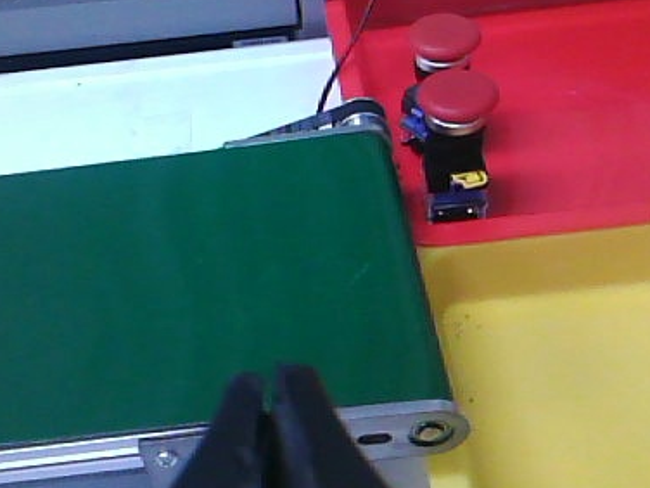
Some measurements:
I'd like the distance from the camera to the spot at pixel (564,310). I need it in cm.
40.8 centimeters

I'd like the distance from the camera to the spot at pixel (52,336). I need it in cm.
32.6 centimeters

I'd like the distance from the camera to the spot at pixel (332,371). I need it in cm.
31.0 centimeters

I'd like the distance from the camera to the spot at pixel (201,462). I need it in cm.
8.8 centimeters

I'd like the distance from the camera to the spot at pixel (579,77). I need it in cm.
53.4 centimeters

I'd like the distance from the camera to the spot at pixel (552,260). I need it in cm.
40.6 centimeters

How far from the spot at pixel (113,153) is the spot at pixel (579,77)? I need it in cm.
29.1 centimeters

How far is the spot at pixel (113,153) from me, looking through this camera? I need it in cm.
51.3 centimeters

